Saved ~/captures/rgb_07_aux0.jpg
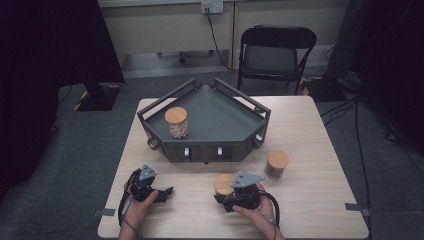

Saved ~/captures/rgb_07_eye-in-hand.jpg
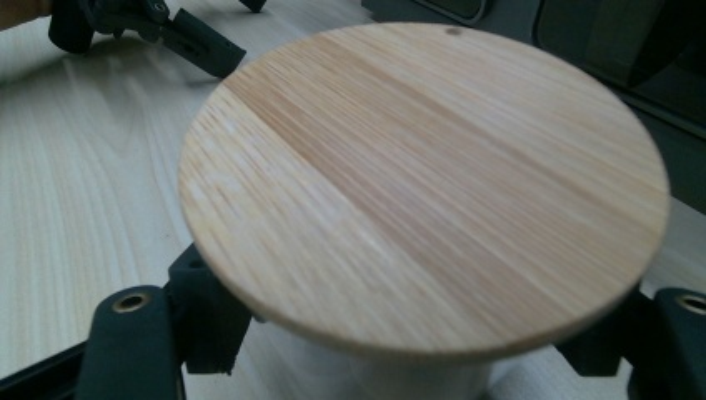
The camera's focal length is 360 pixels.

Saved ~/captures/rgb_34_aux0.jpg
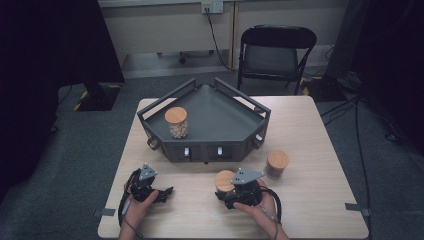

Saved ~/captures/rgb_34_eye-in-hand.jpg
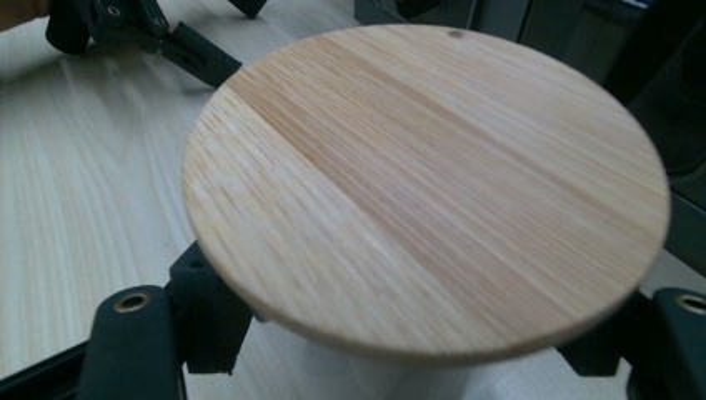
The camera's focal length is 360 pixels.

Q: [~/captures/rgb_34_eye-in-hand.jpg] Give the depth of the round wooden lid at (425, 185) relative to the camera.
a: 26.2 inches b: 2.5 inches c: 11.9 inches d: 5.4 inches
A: b
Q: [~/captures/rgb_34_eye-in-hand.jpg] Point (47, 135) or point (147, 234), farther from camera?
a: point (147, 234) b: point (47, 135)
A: b
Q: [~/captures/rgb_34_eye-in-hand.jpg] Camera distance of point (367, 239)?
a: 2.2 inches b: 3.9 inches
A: a
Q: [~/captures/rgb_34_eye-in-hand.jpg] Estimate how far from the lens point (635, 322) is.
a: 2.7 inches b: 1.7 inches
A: a
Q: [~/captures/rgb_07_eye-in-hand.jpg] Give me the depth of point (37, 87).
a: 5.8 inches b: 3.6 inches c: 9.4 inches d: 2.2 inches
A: c
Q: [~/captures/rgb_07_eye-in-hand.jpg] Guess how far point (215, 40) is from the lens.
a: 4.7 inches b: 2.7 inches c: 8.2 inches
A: c
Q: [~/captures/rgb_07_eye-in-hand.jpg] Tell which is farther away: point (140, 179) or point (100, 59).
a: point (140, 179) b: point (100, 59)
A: b
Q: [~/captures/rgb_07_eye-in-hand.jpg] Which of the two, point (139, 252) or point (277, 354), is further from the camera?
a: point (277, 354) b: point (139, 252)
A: b
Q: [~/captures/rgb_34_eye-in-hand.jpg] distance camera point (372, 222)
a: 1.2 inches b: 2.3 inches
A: b
